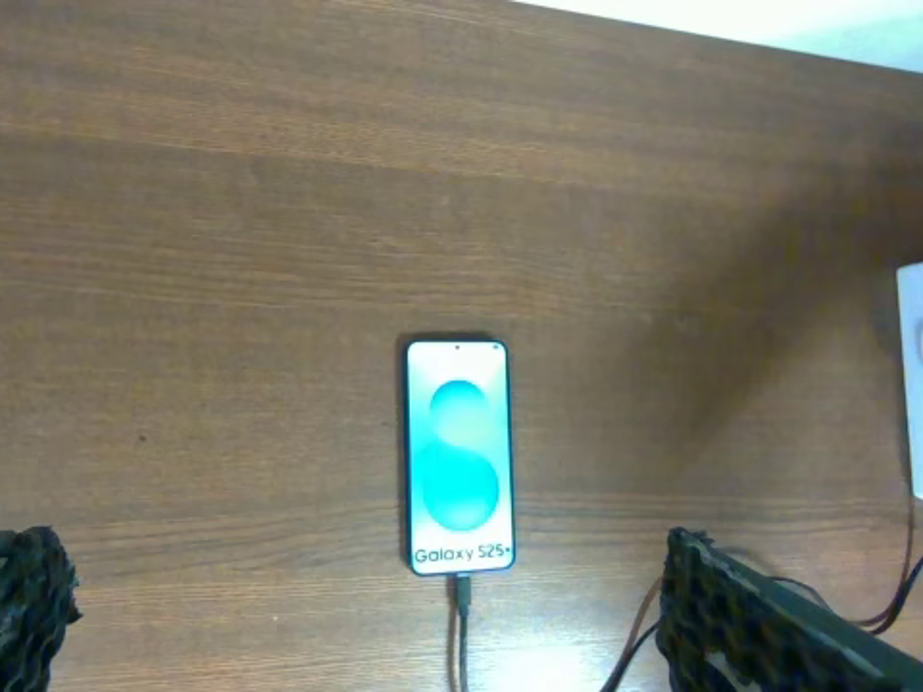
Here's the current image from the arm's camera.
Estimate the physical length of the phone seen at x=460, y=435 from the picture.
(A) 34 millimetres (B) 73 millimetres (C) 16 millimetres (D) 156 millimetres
(D)
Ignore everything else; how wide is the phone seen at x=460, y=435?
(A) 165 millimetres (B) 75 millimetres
(B)
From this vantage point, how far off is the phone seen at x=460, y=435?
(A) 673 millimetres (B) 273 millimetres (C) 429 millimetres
(C)
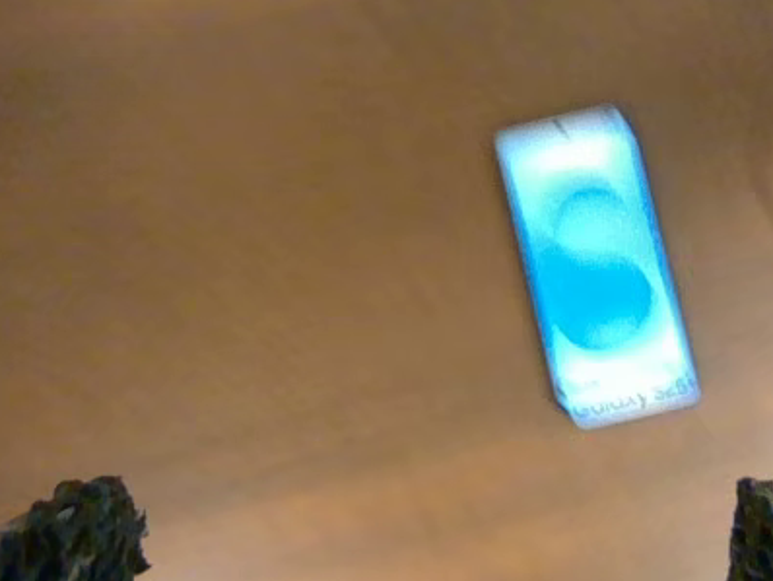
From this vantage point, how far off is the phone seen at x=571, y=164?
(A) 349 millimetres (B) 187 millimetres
(A)
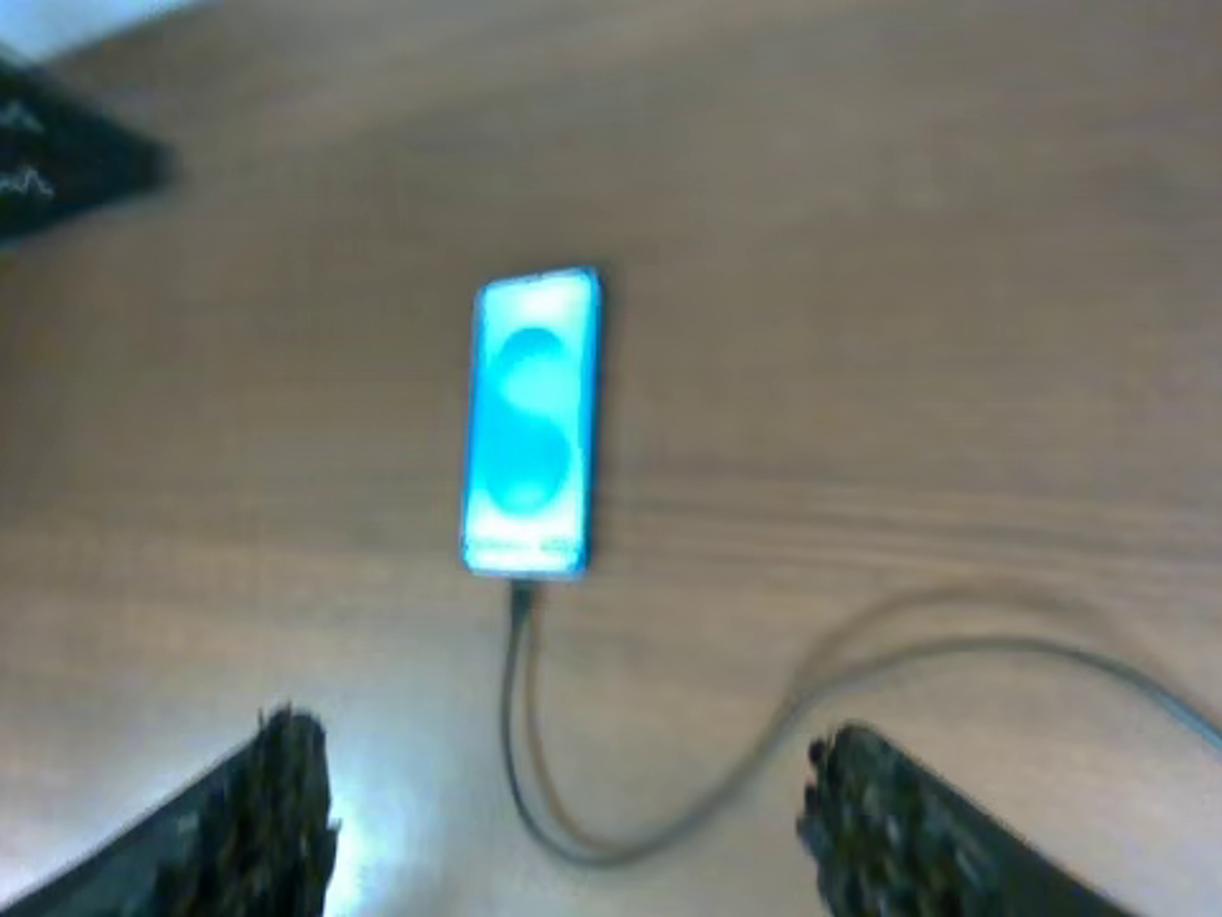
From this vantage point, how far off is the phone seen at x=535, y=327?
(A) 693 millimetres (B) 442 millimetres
(B)
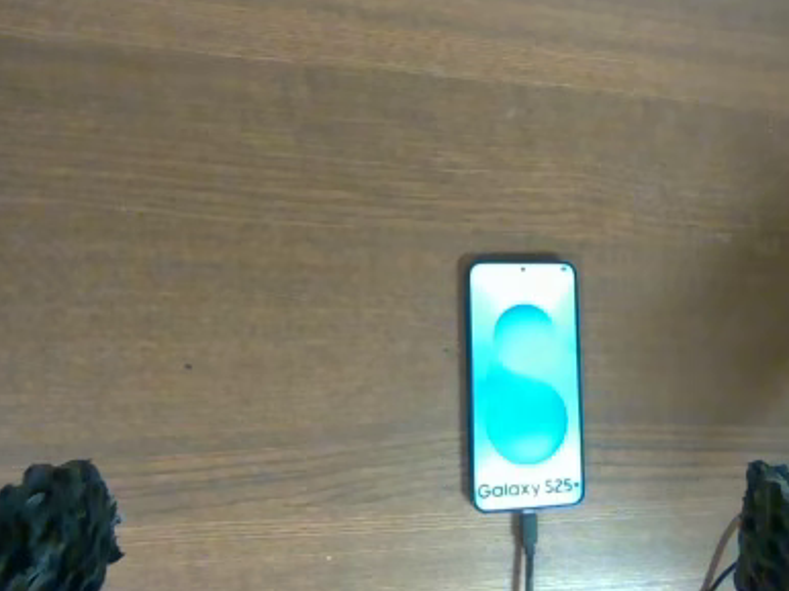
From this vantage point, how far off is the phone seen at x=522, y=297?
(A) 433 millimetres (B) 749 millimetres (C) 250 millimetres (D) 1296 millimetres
(A)
